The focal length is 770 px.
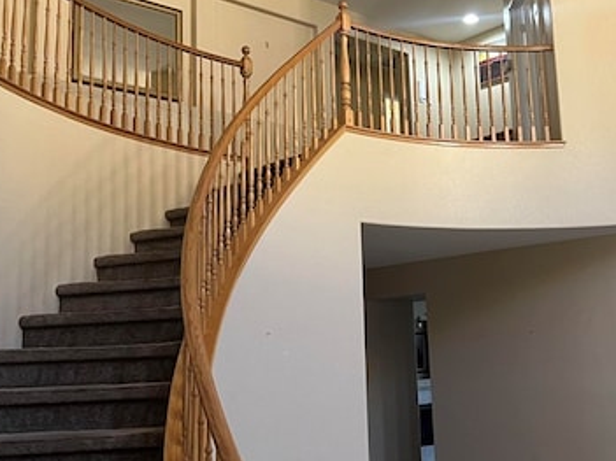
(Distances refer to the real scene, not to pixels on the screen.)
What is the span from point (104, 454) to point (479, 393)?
4.10m

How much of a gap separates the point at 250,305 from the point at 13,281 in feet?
4.71

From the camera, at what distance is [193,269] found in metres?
3.76

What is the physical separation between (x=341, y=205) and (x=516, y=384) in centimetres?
271

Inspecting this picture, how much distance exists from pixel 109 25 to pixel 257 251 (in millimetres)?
3168

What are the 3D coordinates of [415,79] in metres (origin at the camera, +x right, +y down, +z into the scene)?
(0.76, -1.08, 5.41)

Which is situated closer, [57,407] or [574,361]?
[57,407]

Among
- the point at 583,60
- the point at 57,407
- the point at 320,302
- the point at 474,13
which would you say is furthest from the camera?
the point at 474,13

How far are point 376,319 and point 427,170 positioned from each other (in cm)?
309

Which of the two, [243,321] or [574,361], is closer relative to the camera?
[243,321]

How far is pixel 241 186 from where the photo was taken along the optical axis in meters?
4.49

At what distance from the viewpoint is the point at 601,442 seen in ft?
19.3

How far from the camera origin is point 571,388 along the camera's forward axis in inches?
241

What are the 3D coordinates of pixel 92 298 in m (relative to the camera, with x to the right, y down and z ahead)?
(-1.32, 0.42, 4.87)

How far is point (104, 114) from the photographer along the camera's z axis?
5.65 meters

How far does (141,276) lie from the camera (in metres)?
5.06

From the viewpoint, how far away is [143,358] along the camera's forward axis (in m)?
4.04

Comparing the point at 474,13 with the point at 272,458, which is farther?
the point at 474,13

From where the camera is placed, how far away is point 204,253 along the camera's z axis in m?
4.10

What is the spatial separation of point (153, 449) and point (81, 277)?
2050 millimetres

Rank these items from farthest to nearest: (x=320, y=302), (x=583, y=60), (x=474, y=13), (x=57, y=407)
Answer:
(x=474, y=13) > (x=583, y=60) > (x=320, y=302) > (x=57, y=407)

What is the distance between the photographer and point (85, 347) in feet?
13.9

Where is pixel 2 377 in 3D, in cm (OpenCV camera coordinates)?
(-158, 76, 419)
